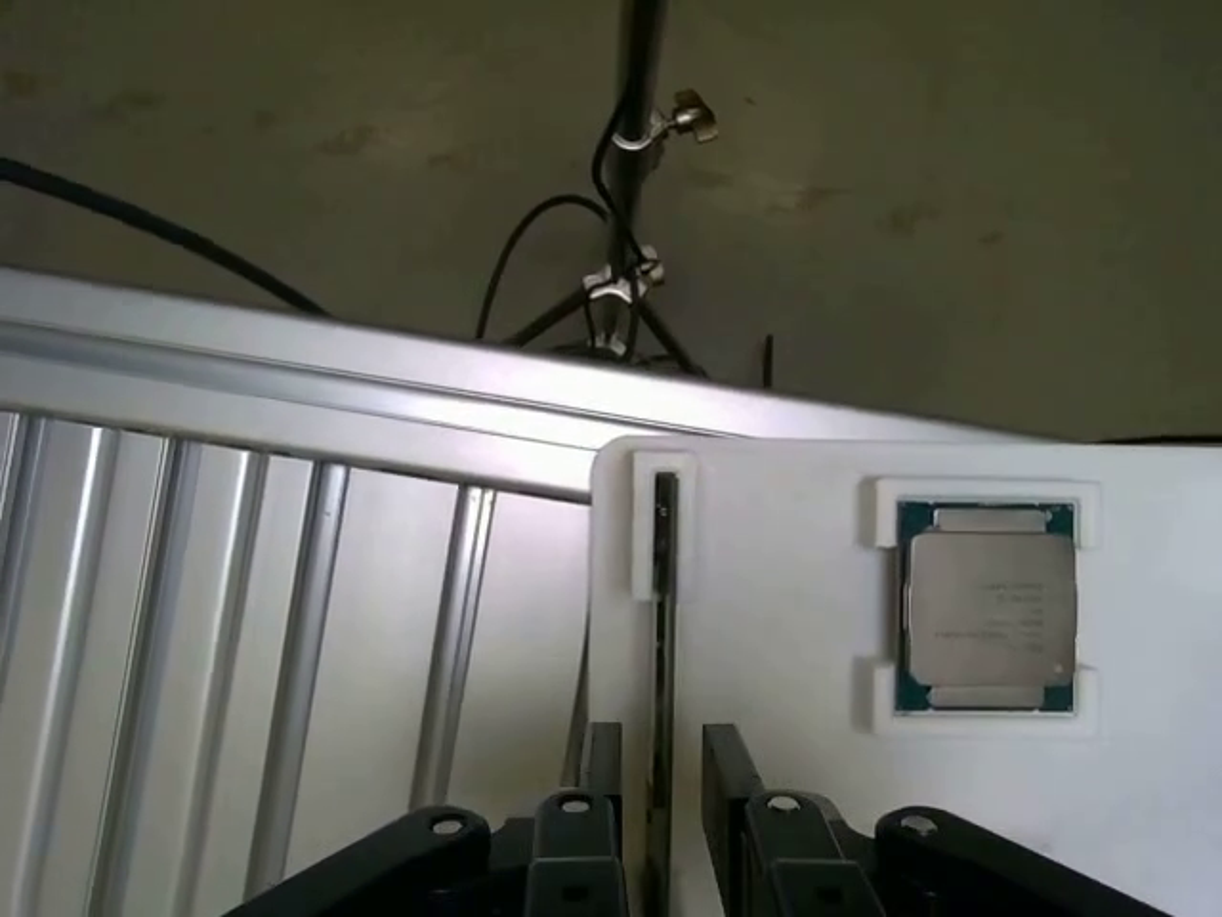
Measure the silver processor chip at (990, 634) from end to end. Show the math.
True size ≈ 4.8 cm
Edge pixels: (990, 512), (990, 707)
Size in pixels = 707 - 512 = 195 px
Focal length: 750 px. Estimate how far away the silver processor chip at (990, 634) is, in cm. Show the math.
Distance from the camera = focal length × true size / size in pixels = 750 × 4.8 / 195 = 18.5 cm
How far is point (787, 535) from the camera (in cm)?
19.7
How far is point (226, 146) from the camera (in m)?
1.055
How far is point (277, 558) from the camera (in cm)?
20.0
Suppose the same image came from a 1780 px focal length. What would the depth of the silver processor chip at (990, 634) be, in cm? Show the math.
Distance from the camera = focal length × true size / size in pixels = 1780 × 4.8 / 195 = 43.8 cm
